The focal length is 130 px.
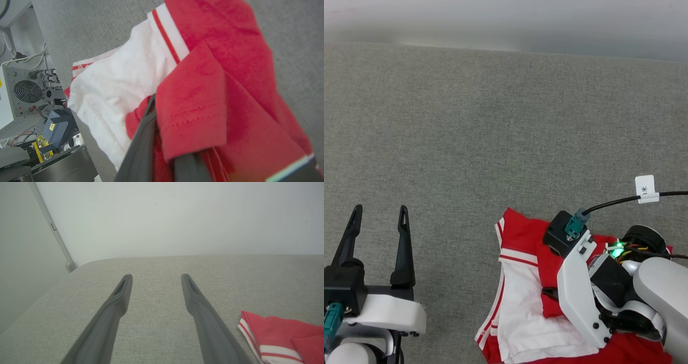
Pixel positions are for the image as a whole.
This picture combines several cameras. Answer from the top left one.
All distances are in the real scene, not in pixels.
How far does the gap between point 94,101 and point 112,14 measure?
9.6 cm

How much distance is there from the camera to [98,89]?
130 millimetres

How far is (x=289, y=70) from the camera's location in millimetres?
83

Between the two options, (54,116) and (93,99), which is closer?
(93,99)

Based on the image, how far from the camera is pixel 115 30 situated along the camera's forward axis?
131mm

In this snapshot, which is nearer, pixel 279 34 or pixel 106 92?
pixel 279 34

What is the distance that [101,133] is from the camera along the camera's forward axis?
131mm

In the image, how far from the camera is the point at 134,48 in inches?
4.75

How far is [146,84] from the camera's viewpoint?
12.0cm

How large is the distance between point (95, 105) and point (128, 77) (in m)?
0.050

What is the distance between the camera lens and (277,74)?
8.5cm

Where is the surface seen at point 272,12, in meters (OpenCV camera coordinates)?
(0.083, -0.058, 0.086)

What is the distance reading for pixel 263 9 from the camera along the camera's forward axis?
0.289 feet

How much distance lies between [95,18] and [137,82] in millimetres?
93

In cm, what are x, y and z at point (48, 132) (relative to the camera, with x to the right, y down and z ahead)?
(-37.2, 14.3, 39.1)

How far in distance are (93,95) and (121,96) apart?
34mm

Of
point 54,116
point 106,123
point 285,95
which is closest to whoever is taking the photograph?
point 285,95
